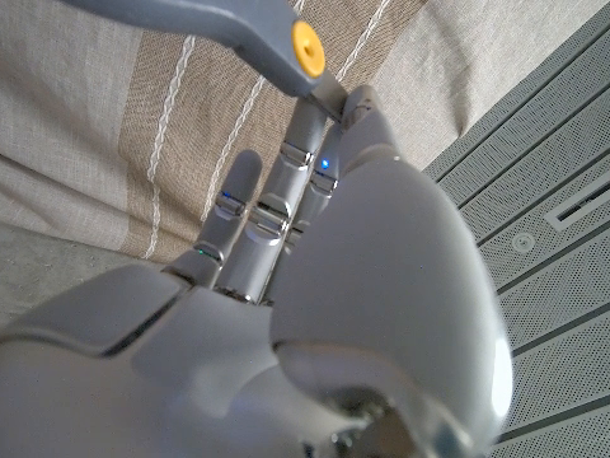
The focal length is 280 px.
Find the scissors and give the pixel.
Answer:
(225, 26)

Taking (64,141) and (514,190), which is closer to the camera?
(64,141)

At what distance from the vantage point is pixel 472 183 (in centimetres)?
123.4

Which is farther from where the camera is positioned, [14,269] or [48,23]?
[14,269]

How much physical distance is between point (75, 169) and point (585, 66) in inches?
63.94

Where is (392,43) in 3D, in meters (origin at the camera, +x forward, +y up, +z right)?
(0.465, 0.279, 0.144)

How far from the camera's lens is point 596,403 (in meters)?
0.794

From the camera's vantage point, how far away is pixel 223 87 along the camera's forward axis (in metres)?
0.465

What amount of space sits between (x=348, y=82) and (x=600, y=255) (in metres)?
1.027

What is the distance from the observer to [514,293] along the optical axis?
1.030 meters

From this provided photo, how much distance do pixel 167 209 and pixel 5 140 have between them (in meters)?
0.241

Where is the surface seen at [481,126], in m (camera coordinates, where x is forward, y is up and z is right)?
(1.277, 0.435, 0.815)

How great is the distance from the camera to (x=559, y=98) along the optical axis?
3.517 ft

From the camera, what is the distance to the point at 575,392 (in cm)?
83.6

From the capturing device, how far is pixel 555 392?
2.849ft

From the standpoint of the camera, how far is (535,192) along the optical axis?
105.5 centimetres

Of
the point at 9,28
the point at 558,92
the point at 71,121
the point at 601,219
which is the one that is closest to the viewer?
the point at 9,28

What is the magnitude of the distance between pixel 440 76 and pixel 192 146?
0.464 metres
